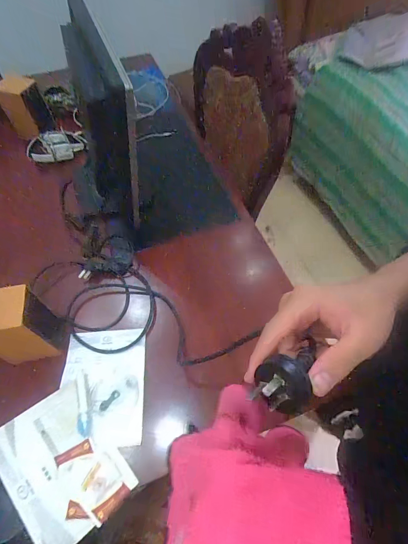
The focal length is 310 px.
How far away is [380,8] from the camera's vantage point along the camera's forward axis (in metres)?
1.311

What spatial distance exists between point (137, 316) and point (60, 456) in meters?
0.270

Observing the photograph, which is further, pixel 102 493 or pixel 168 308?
pixel 168 308

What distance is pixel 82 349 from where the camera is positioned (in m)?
0.602

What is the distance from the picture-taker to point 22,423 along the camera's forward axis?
1.688 ft

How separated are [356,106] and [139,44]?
1.029 metres

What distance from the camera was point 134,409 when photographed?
546mm

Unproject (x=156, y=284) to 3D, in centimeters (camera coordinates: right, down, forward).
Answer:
(-10.4, 2.8, 68.8)

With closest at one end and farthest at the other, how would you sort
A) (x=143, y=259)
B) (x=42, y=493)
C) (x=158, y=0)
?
(x=158, y=0), (x=42, y=493), (x=143, y=259)

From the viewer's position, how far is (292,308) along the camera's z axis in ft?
0.897

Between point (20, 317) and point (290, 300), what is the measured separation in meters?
0.430

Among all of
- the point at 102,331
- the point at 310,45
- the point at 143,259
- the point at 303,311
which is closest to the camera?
the point at 303,311

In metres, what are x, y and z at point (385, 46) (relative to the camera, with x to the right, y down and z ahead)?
(0.700, -0.867, 1.204)

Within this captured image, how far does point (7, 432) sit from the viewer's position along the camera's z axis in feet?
1.635

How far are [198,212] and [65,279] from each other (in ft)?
1.074

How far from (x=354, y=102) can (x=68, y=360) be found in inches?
50.26

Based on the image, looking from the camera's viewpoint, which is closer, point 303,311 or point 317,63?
point 303,311

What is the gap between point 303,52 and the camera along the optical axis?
4.139 ft

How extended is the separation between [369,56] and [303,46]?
0.842 feet

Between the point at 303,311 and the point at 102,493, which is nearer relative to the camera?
the point at 303,311

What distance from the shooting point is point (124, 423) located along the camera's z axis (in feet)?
1.757

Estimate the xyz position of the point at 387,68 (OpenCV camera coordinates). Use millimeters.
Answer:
(712, -785, 1210)

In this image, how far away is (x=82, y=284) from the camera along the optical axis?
26.74 inches
